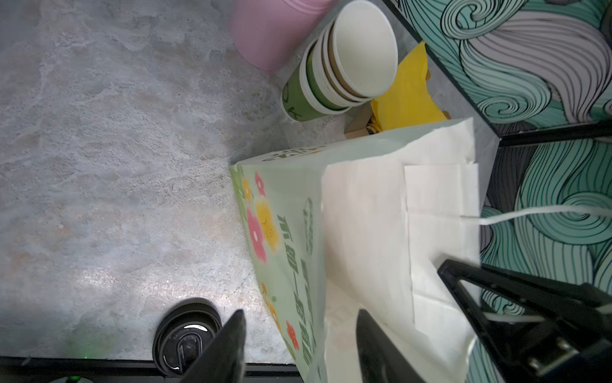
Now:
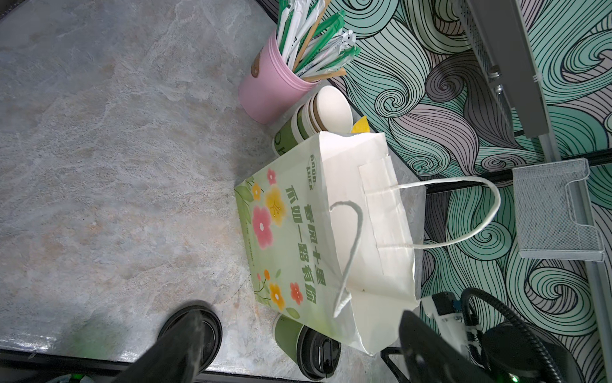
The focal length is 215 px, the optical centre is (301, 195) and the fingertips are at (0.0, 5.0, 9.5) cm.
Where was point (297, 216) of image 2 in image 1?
[292, 261]
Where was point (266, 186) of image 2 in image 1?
[255, 193]
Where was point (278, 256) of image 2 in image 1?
[273, 283]
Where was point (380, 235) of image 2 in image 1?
[421, 277]
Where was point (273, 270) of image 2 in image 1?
[269, 290]
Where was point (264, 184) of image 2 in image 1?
[253, 188]
